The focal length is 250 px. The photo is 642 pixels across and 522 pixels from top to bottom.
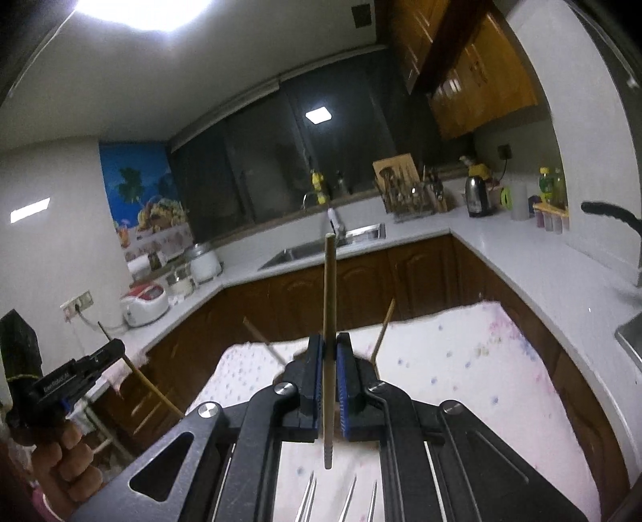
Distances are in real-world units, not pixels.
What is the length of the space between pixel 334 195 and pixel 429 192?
727 millimetres

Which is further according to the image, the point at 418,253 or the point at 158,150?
the point at 158,150

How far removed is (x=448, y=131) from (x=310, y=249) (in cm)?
127.9

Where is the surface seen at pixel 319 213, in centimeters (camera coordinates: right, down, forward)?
(-4.7, -46.3, 182.7)

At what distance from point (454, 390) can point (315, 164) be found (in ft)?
6.128

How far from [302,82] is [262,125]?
0.524m

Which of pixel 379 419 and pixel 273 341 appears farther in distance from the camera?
pixel 273 341

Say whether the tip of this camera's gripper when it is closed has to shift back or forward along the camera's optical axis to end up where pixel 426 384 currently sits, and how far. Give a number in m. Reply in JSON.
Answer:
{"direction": "forward", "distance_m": 0.274}

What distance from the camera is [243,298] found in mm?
1563

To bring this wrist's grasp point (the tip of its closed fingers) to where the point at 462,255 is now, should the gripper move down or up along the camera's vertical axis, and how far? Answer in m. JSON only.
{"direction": "up", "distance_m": 0.125}

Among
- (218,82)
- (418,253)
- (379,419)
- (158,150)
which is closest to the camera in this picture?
(379,419)

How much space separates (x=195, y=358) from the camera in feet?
3.915

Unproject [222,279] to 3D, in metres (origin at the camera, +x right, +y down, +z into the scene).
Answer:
(-0.757, 0.035, 1.695)

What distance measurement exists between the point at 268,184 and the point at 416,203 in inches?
48.66

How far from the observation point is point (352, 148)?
5.702 ft

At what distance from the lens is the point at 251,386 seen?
555mm

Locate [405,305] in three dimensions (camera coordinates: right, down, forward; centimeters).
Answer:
(45.3, 17.4, 135.6)

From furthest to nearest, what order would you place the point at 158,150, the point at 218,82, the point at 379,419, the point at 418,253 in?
the point at 158,150 > the point at 218,82 > the point at 418,253 > the point at 379,419

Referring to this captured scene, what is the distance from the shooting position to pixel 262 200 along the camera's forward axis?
6.729ft

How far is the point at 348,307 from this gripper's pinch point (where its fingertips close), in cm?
131.9

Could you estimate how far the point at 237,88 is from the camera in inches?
61.72

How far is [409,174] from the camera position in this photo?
146.5cm

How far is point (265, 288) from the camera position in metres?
1.502

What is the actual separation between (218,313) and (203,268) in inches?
18.46

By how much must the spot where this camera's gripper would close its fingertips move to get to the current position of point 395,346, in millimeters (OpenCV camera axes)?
(158, 129, 408)

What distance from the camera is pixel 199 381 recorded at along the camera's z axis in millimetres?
1167

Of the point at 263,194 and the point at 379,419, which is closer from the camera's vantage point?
the point at 379,419
